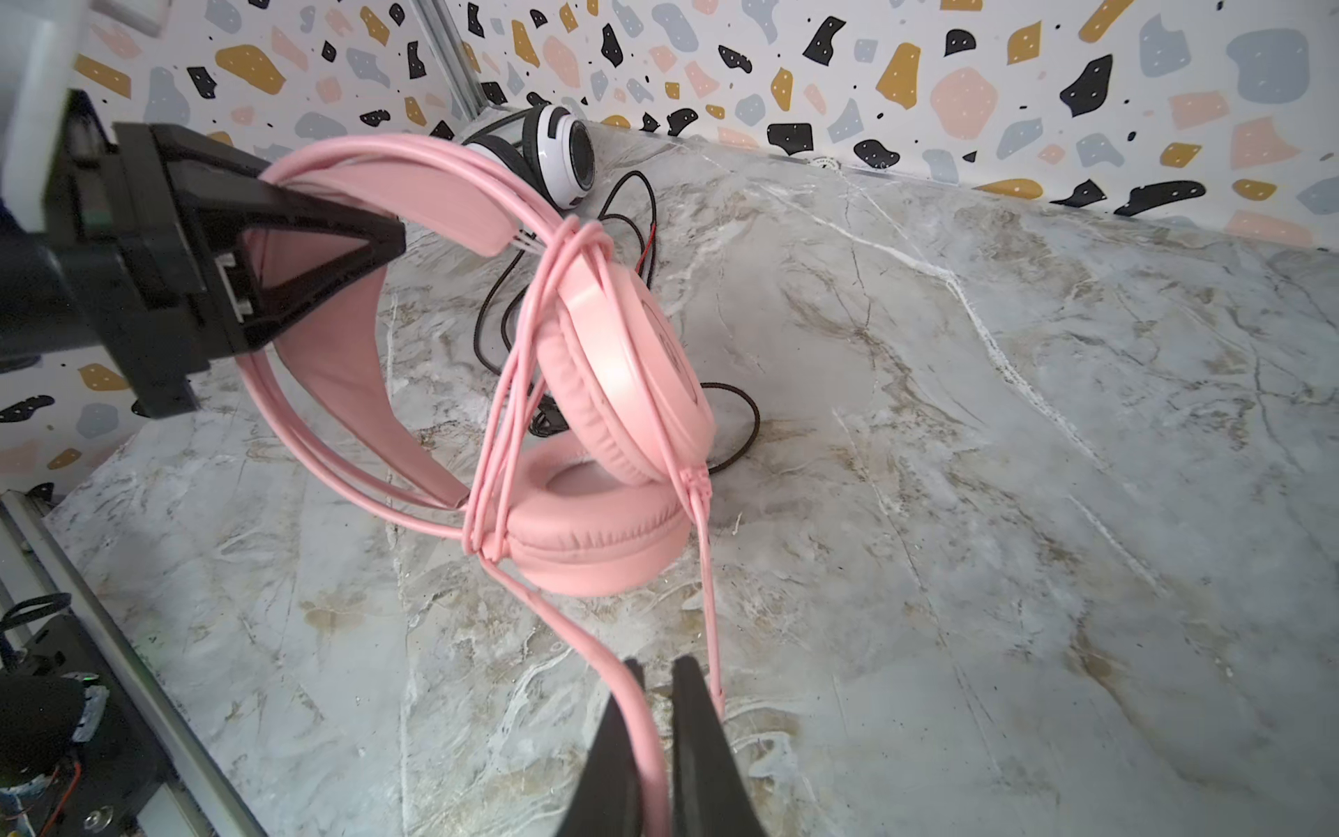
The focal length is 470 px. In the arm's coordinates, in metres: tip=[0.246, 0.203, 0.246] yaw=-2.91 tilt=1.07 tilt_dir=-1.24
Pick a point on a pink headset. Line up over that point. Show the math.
Pink headset: at (623, 377)
Where the gripper would land: (726, 730)
Error right in the picture ≈ -0.018 m
Error up in the picture ≈ 0.103 m
Picture right, in the arm's axes = (cos(yaw), sin(yaw)) = (cos(-2.91), sin(-2.91)) = (-0.973, -0.230)
Picture up, in the arm's axes = (-sin(yaw), cos(yaw)) = (0.230, -0.973)
Move = error right * picture right + error up * picture up = -0.018 * (-0.973, -0.230) + 0.103 * (0.230, -0.973) = (0.041, -0.096) m
New position = tip + move = (0.246, 0.203) + (0.041, -0.096) = (0.287, 0.107) m
Distance to move = sqrt(0.041^2 + (-0.096)^2) = 0.104 m
Lined up before the move (within 0.02 m)? 0.104 >= 0.02, so no
